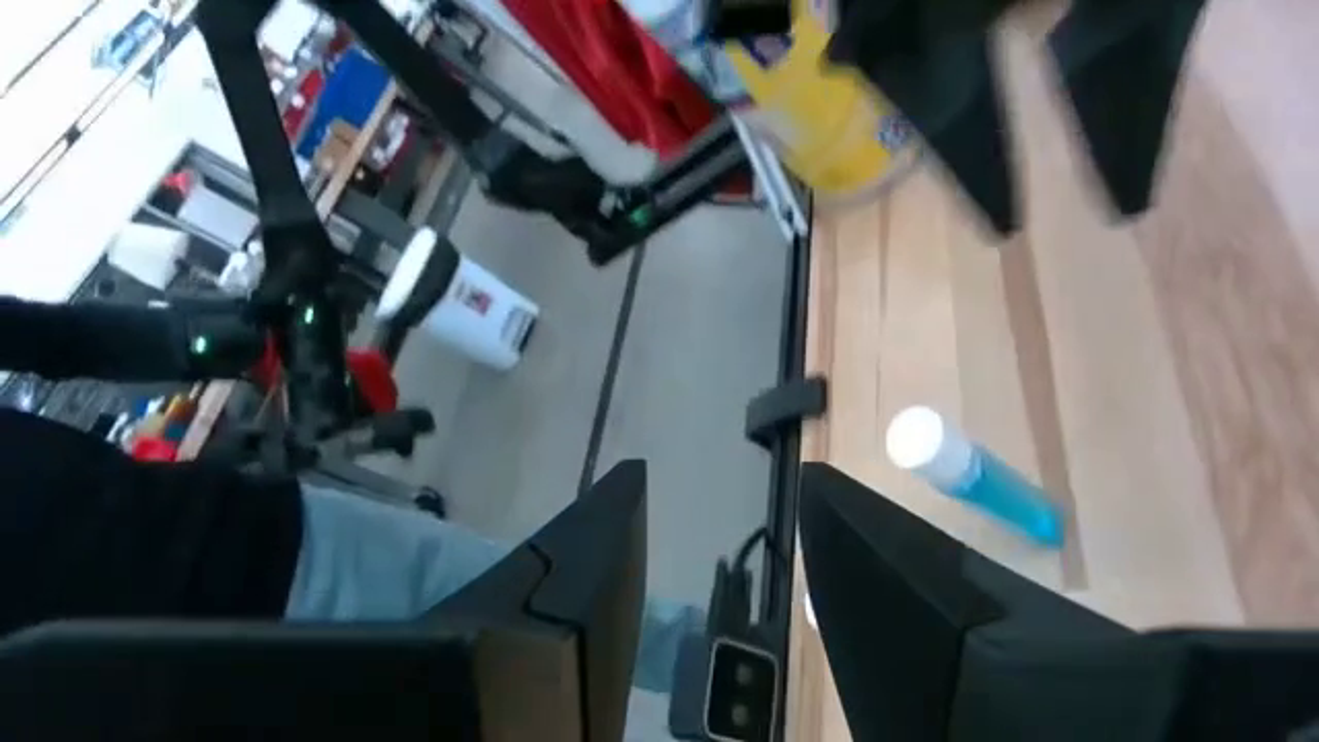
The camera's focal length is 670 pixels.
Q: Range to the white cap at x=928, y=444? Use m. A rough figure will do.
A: About 0.23 m.
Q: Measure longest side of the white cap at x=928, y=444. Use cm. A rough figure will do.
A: About 3 cm.
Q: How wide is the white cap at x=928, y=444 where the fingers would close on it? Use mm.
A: About 20 mm.
